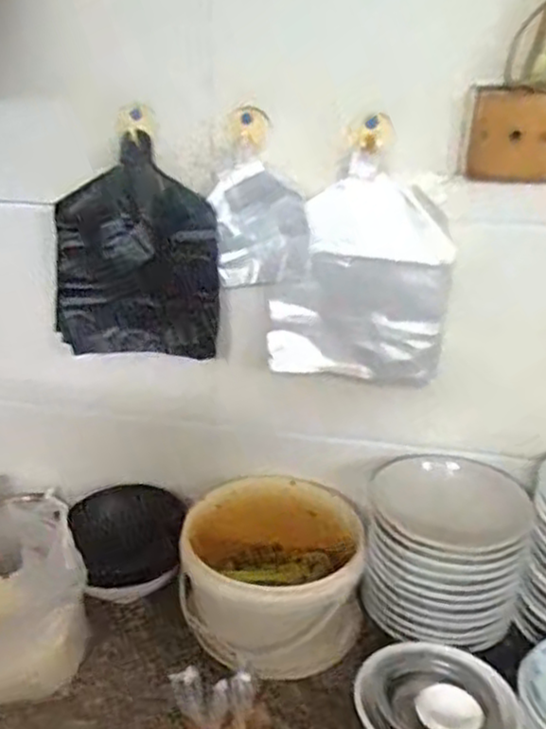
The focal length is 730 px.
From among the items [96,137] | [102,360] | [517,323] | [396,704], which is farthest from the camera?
[96,137]

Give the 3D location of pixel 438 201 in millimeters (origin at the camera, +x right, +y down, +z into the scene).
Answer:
(181, -178, 853)

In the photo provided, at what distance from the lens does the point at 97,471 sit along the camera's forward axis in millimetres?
1114

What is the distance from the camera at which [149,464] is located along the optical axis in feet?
3.547

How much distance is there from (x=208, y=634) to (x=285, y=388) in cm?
33.6

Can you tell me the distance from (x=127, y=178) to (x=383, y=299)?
33.9cm

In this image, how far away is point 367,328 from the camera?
2.918 feet

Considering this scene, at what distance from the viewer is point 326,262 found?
0.869 metres

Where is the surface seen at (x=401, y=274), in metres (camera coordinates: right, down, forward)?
(0.143, -0.100, 0.854)

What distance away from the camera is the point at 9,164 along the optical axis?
113.1cm

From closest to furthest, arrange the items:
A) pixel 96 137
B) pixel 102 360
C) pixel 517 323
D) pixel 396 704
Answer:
pixel 396 704
pixel 517 323
pixel 102 360
pixel 96 137

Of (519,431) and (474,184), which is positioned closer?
(474,184)

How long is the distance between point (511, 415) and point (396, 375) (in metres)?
0.157

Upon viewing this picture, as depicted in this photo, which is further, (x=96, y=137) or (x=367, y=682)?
(x=96, y=137)

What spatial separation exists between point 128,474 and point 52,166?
50.1cm

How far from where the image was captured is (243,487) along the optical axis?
3.350 ft

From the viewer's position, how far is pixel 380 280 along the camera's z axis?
0.863 m

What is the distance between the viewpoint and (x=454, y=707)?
0.793m

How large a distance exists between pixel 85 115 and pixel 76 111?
0.014 metres

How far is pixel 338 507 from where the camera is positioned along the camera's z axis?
1.018m

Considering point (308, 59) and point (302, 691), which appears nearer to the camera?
point (302, 691)

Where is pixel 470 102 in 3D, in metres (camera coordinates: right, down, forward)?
(0.200, -0.265, 0.802)

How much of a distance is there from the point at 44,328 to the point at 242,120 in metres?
0.377
